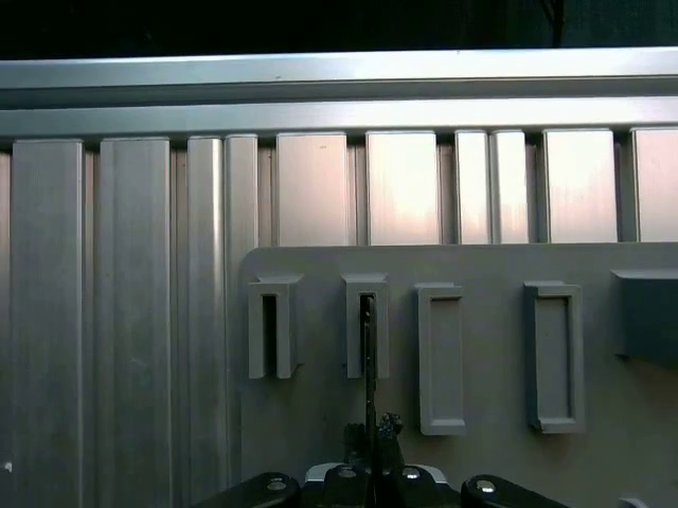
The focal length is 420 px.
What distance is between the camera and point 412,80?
0.186 meters

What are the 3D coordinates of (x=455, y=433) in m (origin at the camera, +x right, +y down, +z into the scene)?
(0.046, 0.068, 0.164)

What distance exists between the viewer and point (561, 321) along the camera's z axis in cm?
16.8

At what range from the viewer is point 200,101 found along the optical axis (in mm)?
188

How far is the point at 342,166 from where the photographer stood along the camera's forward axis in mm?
185

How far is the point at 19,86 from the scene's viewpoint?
7.30 inches

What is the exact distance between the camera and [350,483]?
10.4cm

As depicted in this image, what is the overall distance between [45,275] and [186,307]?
0.065m

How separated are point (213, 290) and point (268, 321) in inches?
1.46

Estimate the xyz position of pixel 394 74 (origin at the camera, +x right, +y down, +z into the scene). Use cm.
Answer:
(2.5, -8.2, 18.5)

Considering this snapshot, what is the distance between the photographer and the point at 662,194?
0.185 meters

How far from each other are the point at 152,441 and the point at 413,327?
0.406 ft

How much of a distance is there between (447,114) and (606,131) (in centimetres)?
7.2

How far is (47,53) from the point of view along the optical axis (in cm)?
102.5

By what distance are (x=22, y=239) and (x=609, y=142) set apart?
0.265 meters

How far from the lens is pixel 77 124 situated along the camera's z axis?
185 mm

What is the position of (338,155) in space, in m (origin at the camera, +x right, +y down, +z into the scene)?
(0.000, -0.046, 0.185)

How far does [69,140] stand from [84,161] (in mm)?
11
